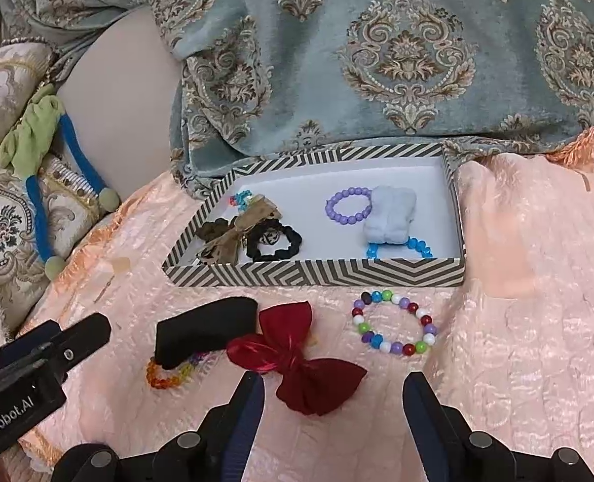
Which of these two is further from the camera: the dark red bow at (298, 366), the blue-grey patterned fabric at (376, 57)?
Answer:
blue-grey patterned fabric
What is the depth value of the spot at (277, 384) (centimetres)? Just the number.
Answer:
23
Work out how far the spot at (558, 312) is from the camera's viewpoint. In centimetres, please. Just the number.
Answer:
19
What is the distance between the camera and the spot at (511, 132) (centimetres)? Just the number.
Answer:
38
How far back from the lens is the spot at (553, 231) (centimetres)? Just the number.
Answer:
26
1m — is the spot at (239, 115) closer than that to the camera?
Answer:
Yes
